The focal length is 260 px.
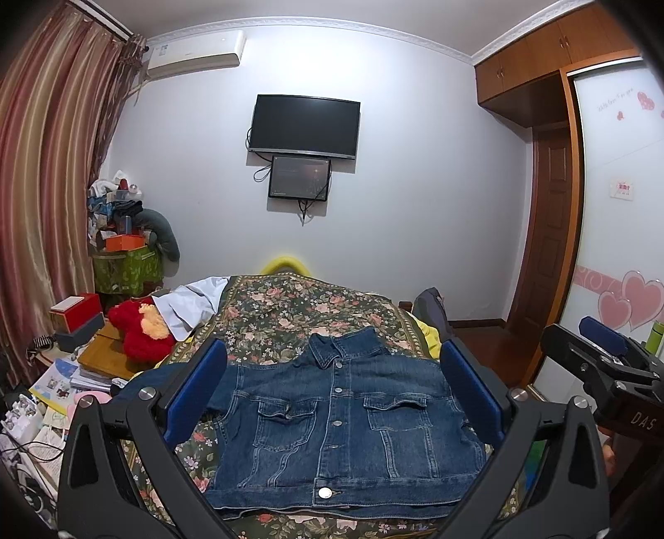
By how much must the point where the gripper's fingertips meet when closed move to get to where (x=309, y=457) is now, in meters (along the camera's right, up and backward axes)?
(-0.033, -0.241, -0.164)

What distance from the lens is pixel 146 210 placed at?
1373 mm

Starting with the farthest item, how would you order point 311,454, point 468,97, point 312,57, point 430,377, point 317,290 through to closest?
point 468,97 > point 312,57 > point 317,290 > point 430,377 > point 311,454

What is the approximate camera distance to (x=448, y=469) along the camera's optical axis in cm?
24.2

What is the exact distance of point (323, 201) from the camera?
173.2cm

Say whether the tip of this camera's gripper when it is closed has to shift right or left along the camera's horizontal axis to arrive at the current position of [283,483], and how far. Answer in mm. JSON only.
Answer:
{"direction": "left", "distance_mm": 66}

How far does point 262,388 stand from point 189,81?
2166 mm

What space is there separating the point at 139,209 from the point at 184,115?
795 mm

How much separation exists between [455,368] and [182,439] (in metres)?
0.111

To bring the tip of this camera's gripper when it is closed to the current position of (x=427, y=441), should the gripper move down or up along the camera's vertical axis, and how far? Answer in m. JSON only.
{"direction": "down", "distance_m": 0.232}

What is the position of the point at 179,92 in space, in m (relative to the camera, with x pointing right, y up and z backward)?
(-1.210, 1.379, -1.378)

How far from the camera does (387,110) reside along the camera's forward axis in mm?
1606

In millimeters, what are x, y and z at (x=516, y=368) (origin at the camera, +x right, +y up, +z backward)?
(1366, -758, -1431)

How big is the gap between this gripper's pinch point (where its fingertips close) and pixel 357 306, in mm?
877

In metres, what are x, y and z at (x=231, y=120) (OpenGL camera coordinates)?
(-0.723, 1.049, -1.509)

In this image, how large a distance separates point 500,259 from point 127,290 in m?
2.989

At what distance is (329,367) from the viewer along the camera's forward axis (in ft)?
1.962

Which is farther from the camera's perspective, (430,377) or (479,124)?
(479,124)

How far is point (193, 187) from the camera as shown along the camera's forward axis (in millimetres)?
1593

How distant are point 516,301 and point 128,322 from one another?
276.3 centimetres

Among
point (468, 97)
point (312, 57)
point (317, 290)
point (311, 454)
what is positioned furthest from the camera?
point (468, 97)

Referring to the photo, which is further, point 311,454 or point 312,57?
point 312,57

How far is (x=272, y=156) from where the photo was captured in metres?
1.613

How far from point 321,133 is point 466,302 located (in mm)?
1847

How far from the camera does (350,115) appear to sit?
5.037 ft

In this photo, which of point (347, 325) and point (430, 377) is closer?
point (430, 377)

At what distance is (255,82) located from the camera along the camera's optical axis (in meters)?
1.451
